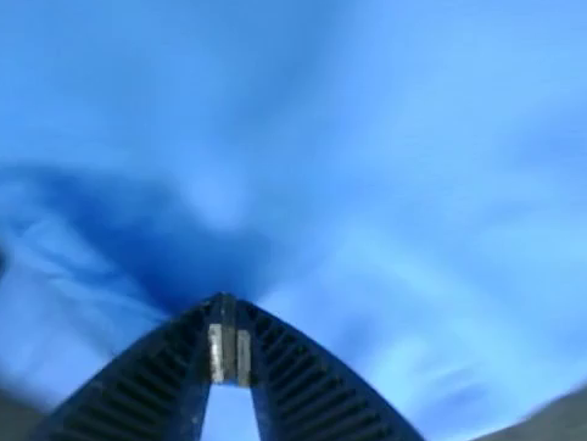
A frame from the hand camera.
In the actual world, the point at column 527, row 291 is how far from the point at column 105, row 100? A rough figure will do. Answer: around 111 mm
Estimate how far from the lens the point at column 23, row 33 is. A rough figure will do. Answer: around 112 mm
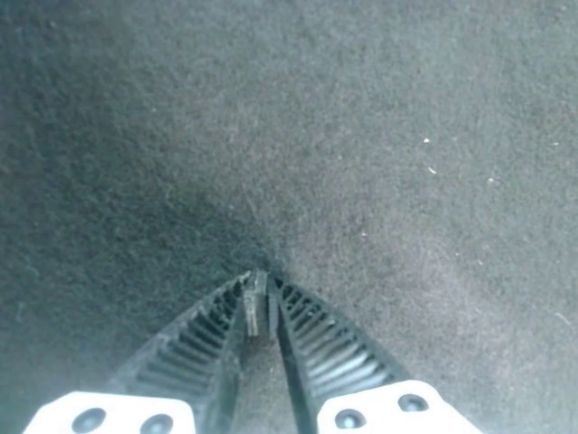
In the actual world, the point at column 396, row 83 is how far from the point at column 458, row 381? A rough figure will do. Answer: around 90 mm
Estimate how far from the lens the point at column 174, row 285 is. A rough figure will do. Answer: around 108 mm
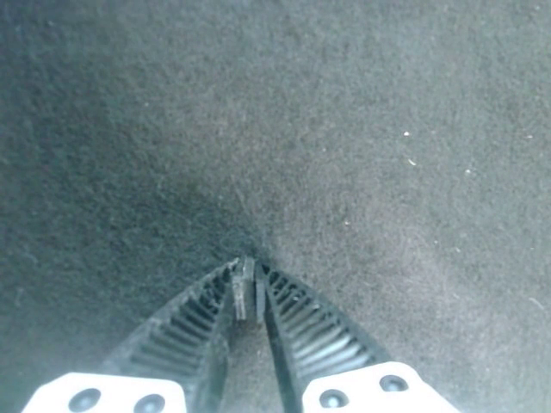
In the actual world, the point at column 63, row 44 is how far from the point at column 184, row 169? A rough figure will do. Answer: around 44 mm
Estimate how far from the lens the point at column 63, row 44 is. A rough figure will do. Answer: around 102 mm
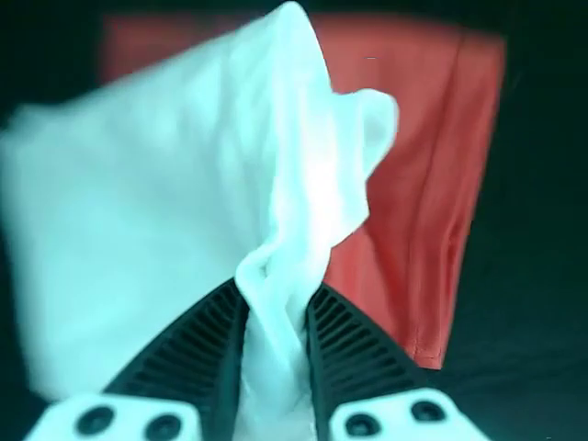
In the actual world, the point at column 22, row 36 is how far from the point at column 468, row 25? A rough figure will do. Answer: around 242 mm
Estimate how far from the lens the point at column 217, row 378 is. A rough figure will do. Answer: around 87 mm
